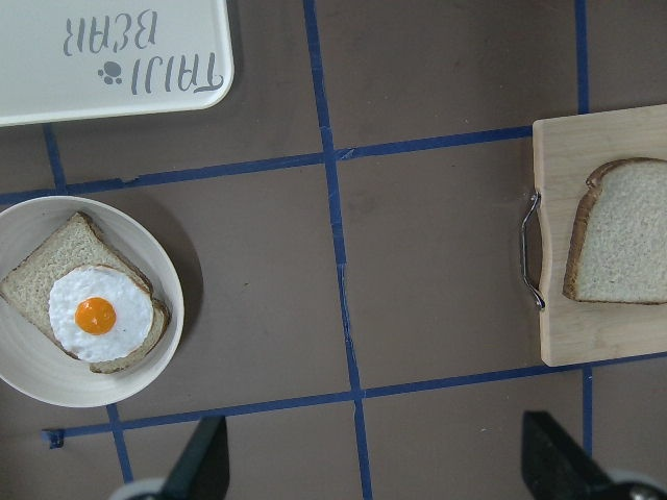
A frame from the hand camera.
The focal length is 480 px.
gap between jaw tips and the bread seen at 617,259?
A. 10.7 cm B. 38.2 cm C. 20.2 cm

B. 38.2 cm

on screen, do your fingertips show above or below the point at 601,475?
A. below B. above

B. above

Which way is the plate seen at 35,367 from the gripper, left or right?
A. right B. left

B. left

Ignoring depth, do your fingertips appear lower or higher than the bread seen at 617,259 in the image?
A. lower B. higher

A. lower

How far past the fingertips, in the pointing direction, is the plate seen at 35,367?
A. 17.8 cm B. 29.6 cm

B. 29.6 cm

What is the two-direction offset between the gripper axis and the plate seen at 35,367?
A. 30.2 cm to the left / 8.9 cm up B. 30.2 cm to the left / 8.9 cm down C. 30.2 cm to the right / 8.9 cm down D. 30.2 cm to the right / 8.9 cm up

B. 30.2 cm to the left / 8.9 cm down

